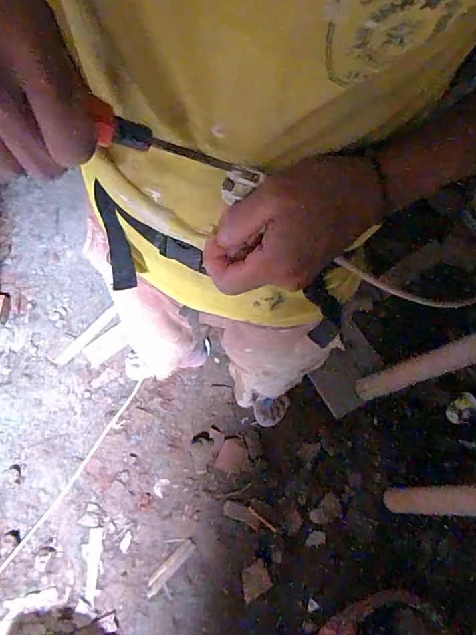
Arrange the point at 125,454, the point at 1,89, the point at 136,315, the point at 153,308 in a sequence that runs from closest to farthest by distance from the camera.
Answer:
the point at 1,89 < the point at 153,308 < the point at 125,454 < the point at 136,315

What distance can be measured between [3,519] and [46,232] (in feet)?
2.728

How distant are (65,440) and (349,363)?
79.8cm

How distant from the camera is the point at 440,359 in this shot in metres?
1.018

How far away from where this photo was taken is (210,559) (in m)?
0.953

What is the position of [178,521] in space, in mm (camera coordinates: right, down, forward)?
(-147, 503, 989)

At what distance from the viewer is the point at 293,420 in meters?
1.094

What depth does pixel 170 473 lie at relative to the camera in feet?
3.378

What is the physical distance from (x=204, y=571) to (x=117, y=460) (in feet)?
1.112

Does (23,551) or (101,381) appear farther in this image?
(101,381)

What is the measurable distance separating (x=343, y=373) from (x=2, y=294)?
103.2 cm

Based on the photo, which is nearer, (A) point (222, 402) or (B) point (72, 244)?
(A) point (222, 402)

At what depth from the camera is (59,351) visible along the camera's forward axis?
1.167 m

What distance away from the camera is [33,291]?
1.238 meters

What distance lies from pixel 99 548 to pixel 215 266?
95.1 cm

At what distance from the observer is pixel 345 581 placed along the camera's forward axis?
92.0 cm

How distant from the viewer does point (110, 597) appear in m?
0.915

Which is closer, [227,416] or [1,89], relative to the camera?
[1,89]

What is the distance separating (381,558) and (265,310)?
2.741 ft

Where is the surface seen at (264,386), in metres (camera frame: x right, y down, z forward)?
(0.041, 0.106, 0.618)

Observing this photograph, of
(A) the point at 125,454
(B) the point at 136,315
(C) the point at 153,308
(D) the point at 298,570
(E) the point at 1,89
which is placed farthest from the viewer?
(B) the point at 136,315

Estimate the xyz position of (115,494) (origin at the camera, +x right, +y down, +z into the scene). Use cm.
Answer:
(-30.7, 44.2, 100.4)

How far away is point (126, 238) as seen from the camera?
1.244ft
